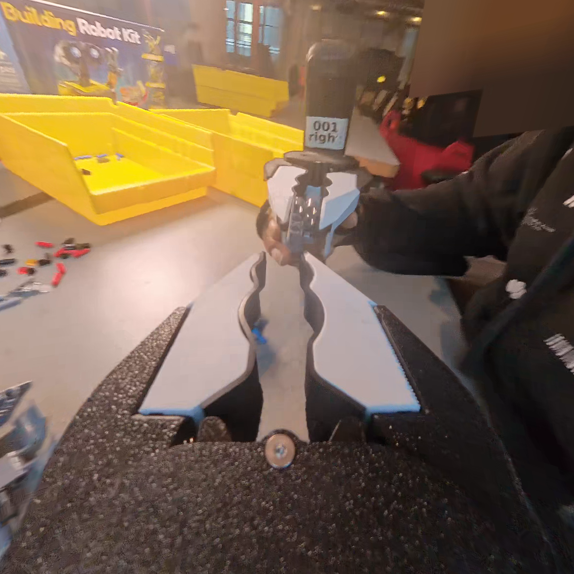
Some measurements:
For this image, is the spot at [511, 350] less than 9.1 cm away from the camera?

no

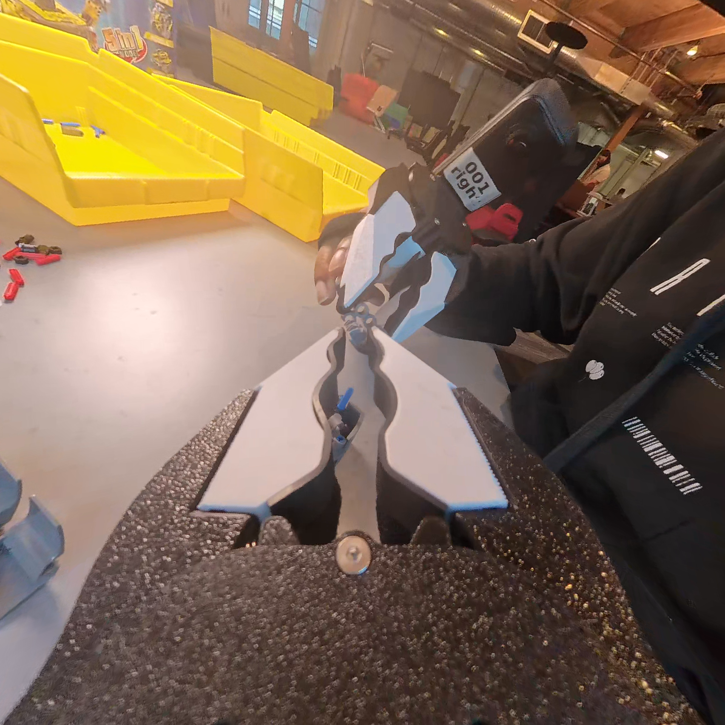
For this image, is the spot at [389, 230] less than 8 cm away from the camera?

no

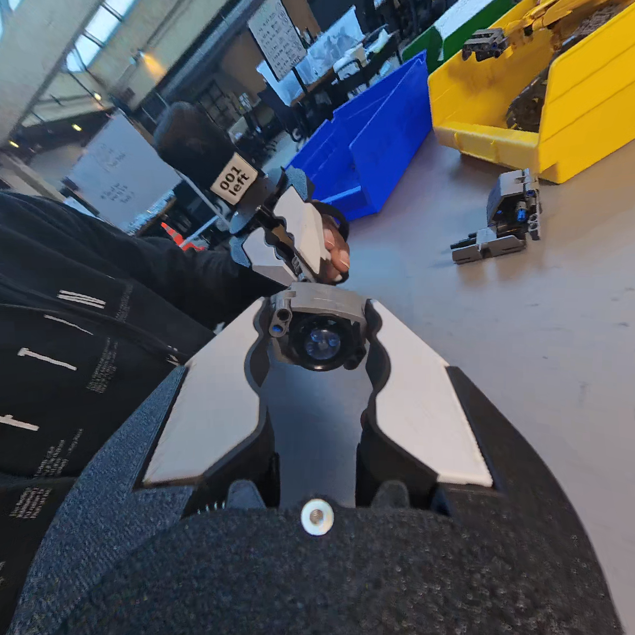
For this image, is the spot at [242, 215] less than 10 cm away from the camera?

no

